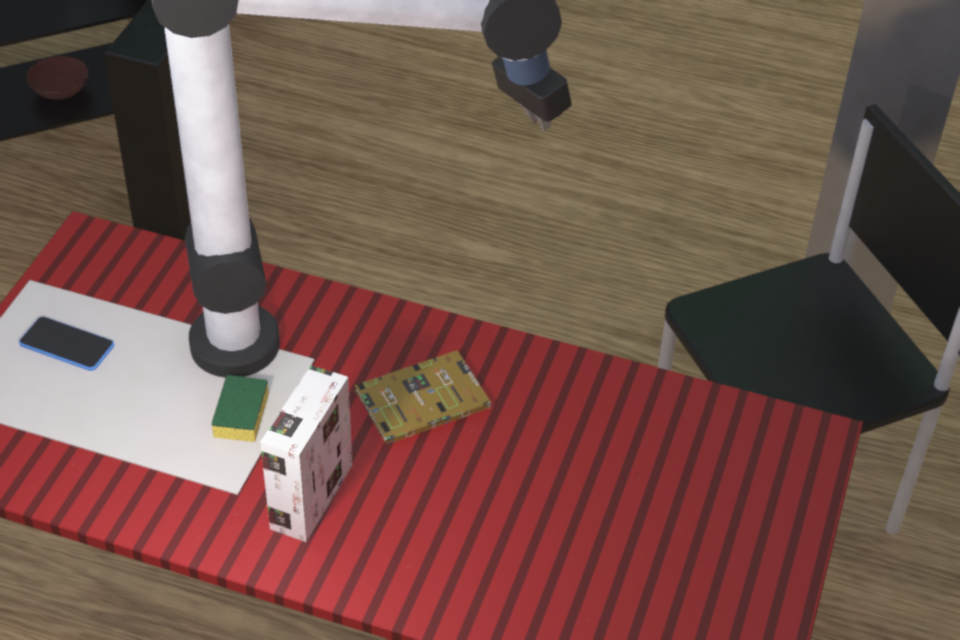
the box at column 307, row 452/the phone at column 66, row 343 closer to camera	The box.
the spot at pixel column 734, row 608 distance to camera	2.33 m.
the sponge at column 240, row 408 camera range	2.52 m.
range the phone at column 66, row 343 to the book at column 422, row 397	0.58 m.
depth at the spot at pixel column 349, row 594	2.33 m.
camera-to-spot at pixel column 643, row 248 distance	4.09 m.
sensor-to-book at column 422, row 397 distance	2.57 m.
the spot at pixel column 207, row 27 camera range	2.13 m.
